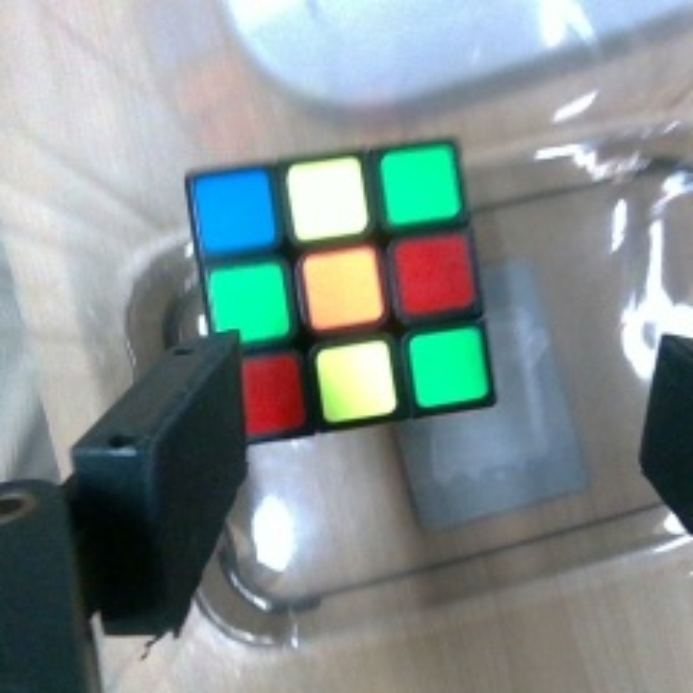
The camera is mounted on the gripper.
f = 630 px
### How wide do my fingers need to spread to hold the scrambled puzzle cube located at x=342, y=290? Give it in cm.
5.4

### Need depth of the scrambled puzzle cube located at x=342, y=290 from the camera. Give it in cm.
12.6

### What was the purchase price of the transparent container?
The price of the transparent container cannot be determined from the photo.

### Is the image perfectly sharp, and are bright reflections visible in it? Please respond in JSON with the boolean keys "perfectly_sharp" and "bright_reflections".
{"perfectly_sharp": false, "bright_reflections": true}

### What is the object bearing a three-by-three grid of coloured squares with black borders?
It is a scrambled puzzle cube of the Rubik's type.

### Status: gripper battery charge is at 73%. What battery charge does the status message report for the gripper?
The status message reports a gripper battery charge of 73%.

